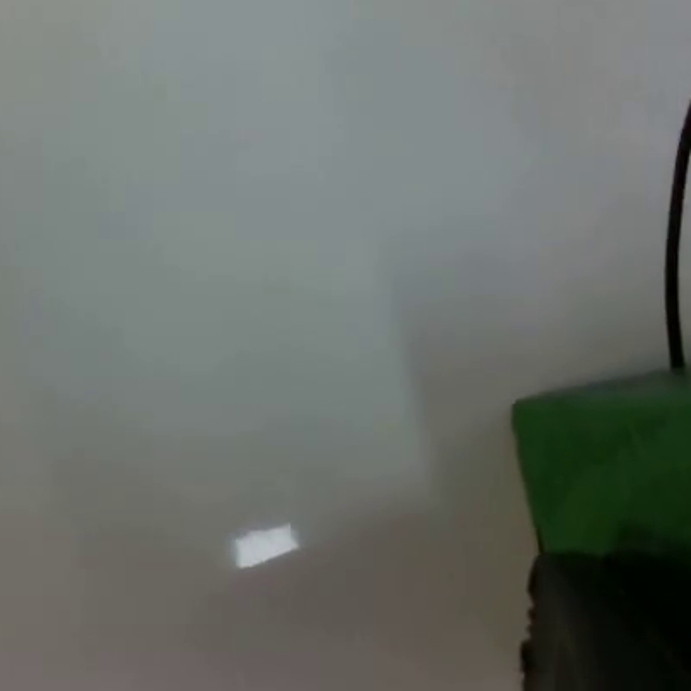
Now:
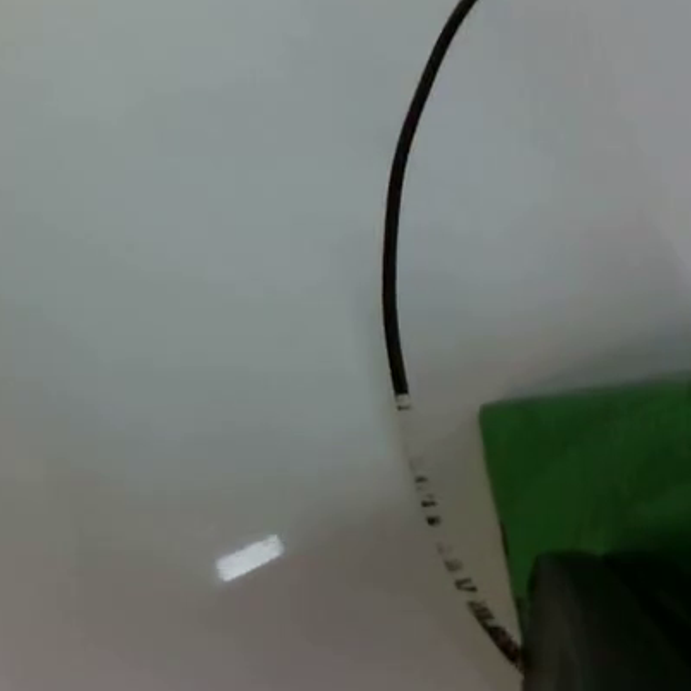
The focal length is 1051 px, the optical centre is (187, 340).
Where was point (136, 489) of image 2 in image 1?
[403, 446]
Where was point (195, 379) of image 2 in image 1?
[464, 341]
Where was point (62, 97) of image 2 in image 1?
[350, 45]
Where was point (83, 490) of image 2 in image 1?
[352, 443]
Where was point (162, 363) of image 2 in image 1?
[433, 322]
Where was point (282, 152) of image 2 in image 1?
[560, 118]
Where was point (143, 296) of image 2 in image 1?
[418, 253]
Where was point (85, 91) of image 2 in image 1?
[372, 42]
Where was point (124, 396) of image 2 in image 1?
[395, 352]
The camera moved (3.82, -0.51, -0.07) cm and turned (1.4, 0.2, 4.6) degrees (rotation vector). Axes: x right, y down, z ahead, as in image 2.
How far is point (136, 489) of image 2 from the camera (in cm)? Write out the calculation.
Match in image 1: (403, 446)
Lens distortion: small
Without the rotation = (403, 446) rotated by (-1.4, -0.2, -4.6) degrees = (409, 454)
Parallax in x = 409 - 136 = 273 px
Pixels from centre = 409 - 187 = 222 px
Depth = (focal length * move right - pixels from centre * move ahead) / parallax = (1051 * 3.82 - 222 * (-0.07)) / 273 = (4014.82 - (-15.54)) / 273 = 4030.36 / 273 = 14.8 cm
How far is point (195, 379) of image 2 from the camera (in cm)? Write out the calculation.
Match in image 1: (464, 341)
Lens distortion: small
Without the rotation = (464, 341) rotated by (-1.4, -0.2, -4.6) degrees = (460, 345)
Parallax in x = 460 - 195 = 265 px
Pixels from centre = 460 - 187 = 273 px
Depth = (focal length * move right - pixels from centre * move ahead) / parallax = (1051 * 3.82 - 273 * (-0.07)) / 265 = (4014.82 - (-19.11)) / 265 = 4033.93 / 265 = 15.2 cm
